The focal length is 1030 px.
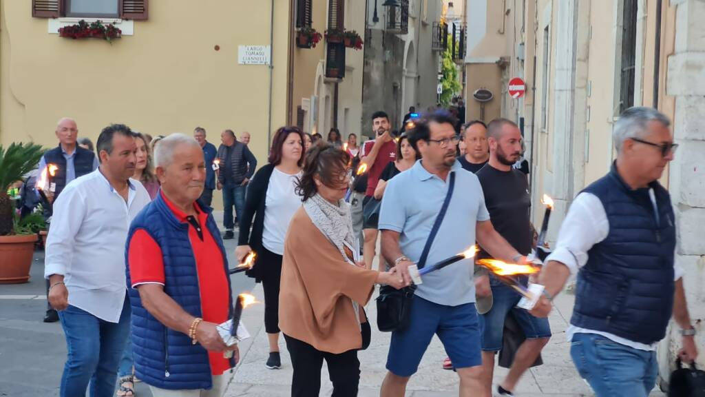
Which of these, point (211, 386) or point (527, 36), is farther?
point (527, 36)

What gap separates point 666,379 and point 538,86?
11.8 m

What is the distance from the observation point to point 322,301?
16.7 feet

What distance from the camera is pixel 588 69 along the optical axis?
12.4 metres

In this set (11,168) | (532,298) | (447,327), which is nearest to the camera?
(532,298)

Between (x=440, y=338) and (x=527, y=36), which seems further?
(x=527, y=36)

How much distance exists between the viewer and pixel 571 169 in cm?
1275

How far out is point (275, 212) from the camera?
7480 mm

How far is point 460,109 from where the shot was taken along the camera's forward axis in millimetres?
43219

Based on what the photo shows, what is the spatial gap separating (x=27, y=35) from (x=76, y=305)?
16787mm

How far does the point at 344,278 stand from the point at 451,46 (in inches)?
2309

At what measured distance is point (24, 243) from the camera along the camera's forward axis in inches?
469

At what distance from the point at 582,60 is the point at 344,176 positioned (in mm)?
7829

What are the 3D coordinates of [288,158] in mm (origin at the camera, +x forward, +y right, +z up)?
(7645, -472, 294)

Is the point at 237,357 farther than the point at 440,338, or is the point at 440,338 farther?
the point at 440,338

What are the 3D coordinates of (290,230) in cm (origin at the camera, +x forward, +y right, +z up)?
(523, -31, -16)

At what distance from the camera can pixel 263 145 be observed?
69.2 feet

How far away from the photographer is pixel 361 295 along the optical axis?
5.08 metres

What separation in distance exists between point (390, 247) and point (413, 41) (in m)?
39.8

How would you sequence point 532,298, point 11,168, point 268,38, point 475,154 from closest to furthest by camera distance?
1. point 532,298
2. point 475,154
3. point 11,168
4. point 268,38

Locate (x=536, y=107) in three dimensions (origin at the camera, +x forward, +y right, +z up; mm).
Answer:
(18578, 3319, 1632)

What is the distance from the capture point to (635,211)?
4262mm

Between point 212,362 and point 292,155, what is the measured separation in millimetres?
3439
